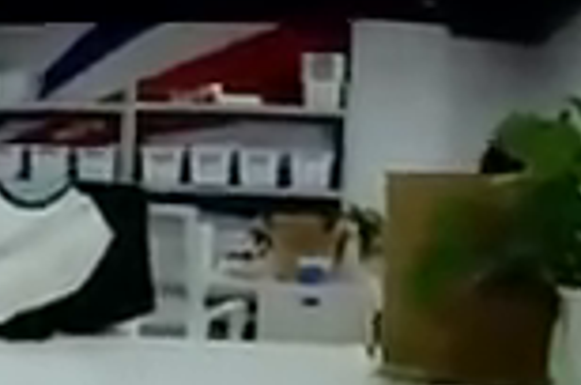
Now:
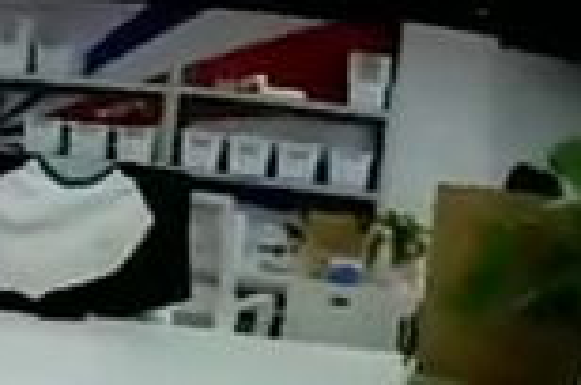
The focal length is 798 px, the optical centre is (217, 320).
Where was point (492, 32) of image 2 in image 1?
[441, 21]
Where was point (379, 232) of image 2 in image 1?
[345, 228]
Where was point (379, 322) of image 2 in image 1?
[351, 318]
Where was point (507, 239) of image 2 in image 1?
[456, 219]
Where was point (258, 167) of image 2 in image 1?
[220, 176]
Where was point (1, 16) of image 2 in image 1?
out of view
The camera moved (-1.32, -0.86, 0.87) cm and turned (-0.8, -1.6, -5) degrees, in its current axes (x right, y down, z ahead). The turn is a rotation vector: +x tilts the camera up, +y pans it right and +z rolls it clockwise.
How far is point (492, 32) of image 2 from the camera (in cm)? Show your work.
Same point in image 1: (441, 21)
Lens distortion: too large to triangulate
Depth by eye ≈ 512.2 cm
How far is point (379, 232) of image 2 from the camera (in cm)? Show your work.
Same point in image 1: (345, 228)
Lens distortion: small
Without the rotation = (345, 228) rotated by (0.8, 1.6, 5) degrees = (376, 229)
Disparity in x = 376 − 379 = -3 px, too small to triangulate
Depth by eye ≈ 324.7 cm
